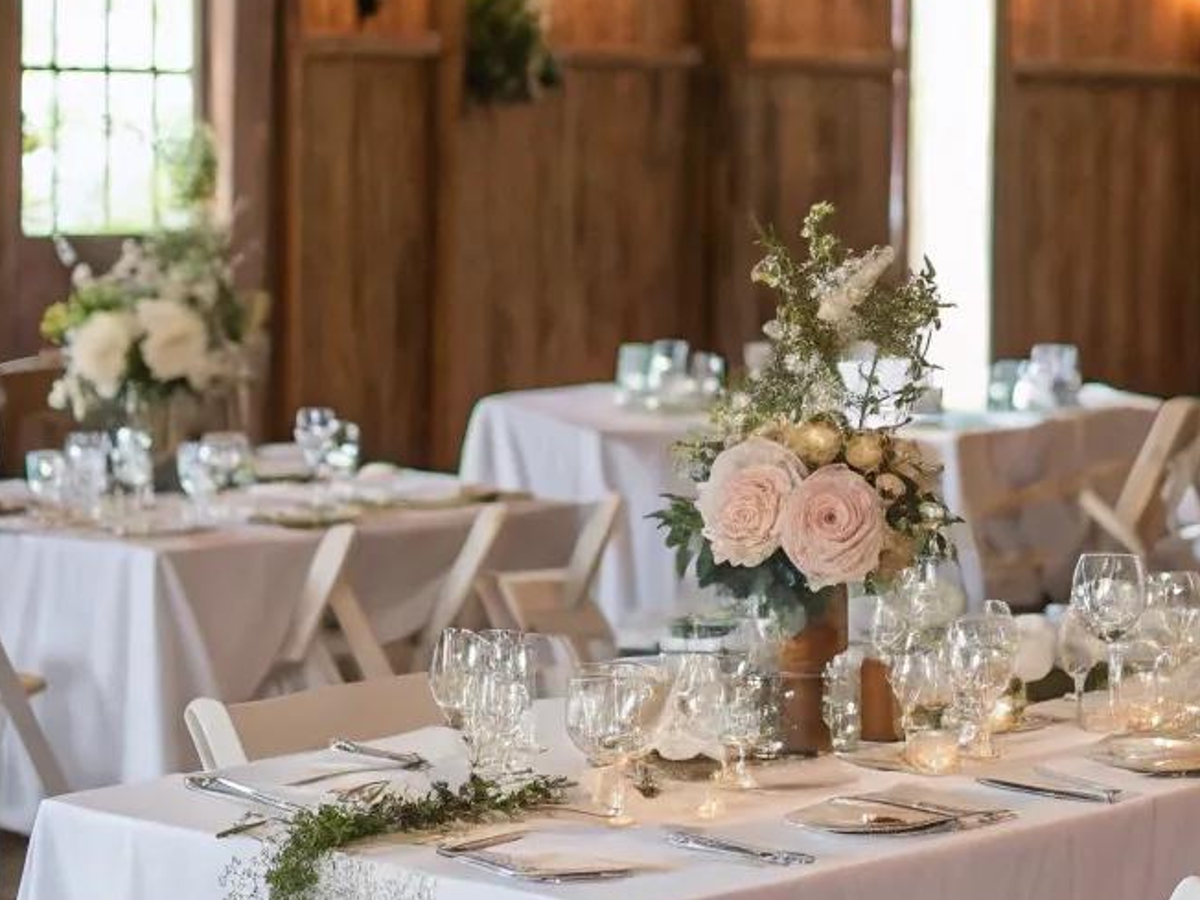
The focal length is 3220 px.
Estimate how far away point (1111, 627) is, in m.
4.47
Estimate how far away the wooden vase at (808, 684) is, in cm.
430.5
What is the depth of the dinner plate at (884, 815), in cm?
384.8
